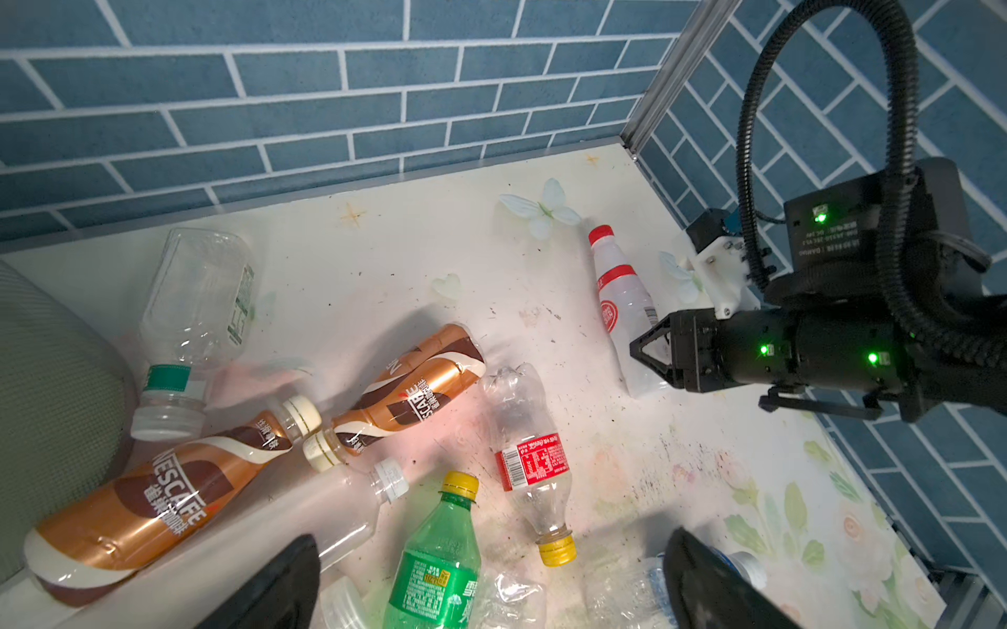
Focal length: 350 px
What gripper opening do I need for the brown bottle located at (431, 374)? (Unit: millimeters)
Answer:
It measures about 47 millimeters.
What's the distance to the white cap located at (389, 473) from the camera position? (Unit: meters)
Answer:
0.283 meters from the camera.
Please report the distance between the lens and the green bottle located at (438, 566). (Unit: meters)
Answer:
Estimated at 0.250 meters.
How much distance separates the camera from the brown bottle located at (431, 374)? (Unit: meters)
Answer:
0.305 meters.
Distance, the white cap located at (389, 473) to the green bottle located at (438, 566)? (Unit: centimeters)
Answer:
I'd say 7.5 centimeters.
